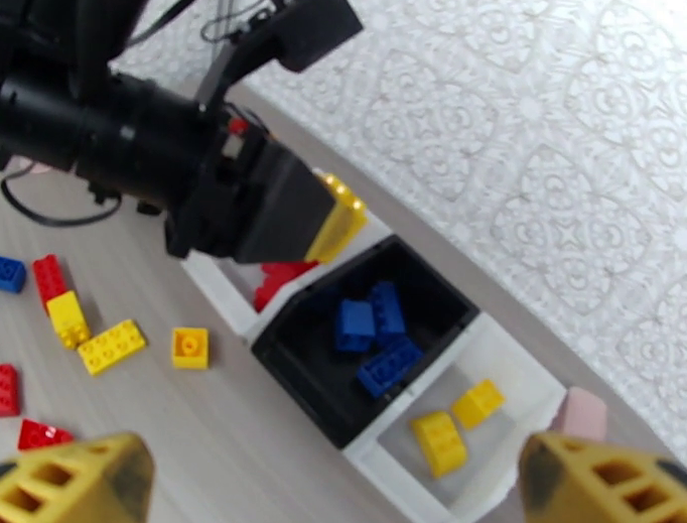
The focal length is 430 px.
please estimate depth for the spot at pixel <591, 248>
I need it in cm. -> 45.6 cm
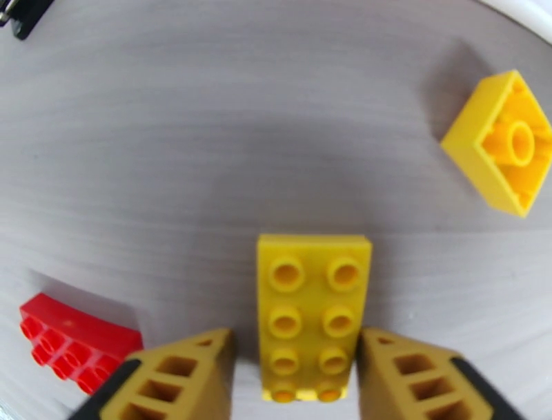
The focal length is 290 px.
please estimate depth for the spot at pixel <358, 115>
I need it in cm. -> 8.0 cm
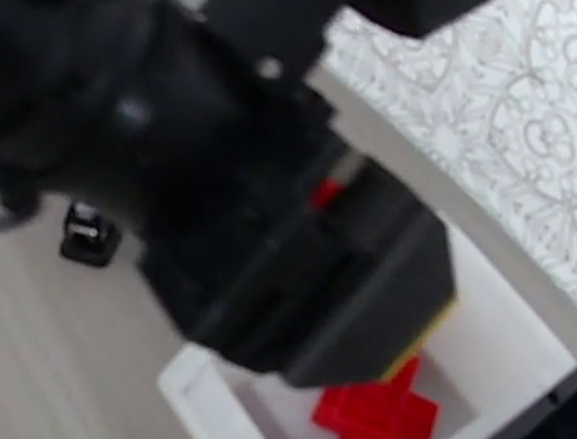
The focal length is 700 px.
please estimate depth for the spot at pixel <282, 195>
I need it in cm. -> 16.1 cm
